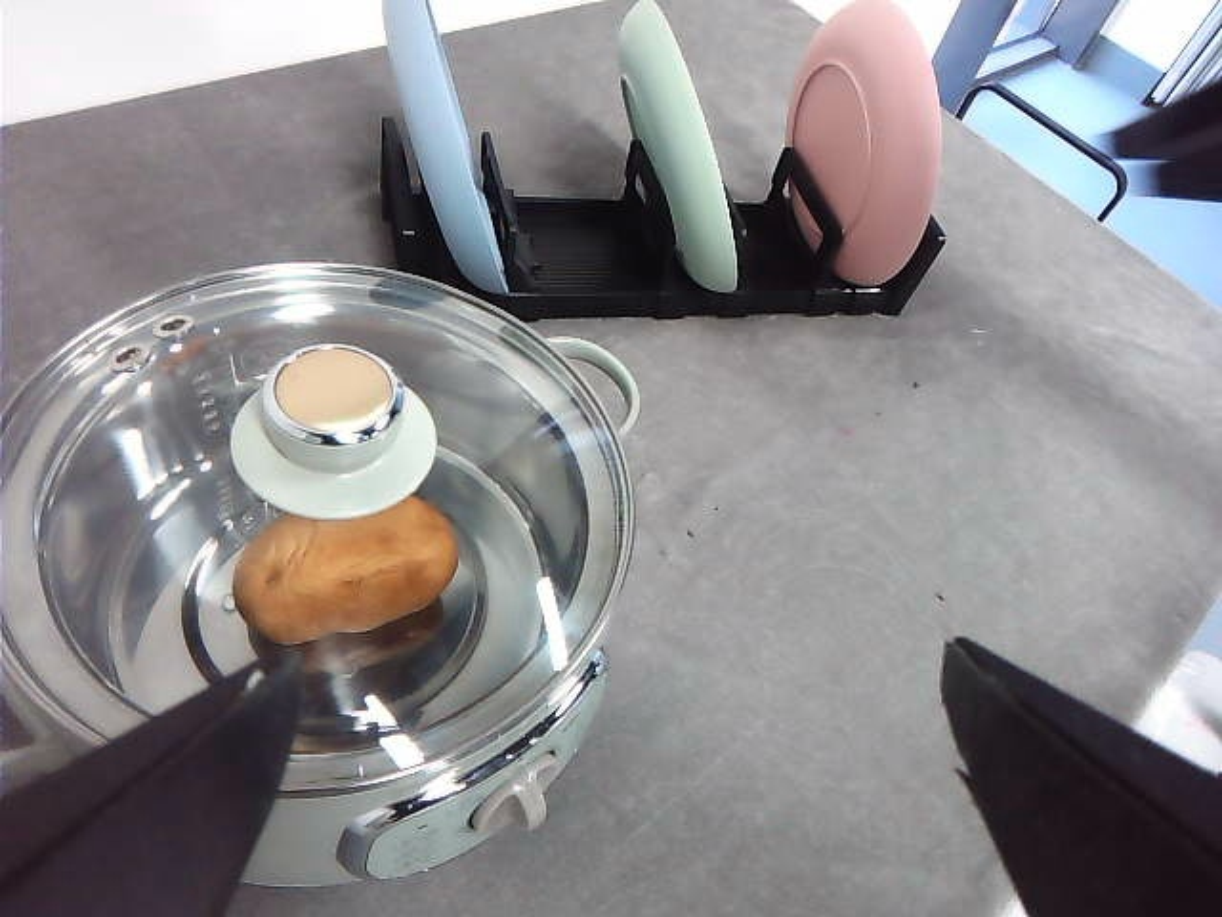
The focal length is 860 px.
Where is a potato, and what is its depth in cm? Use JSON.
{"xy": [316, 577], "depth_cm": 36.4}
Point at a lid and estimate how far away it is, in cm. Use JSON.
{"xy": [134, 514], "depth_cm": 38.3}
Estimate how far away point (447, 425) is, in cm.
46.2
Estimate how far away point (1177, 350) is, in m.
0.79
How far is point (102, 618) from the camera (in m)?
0.36
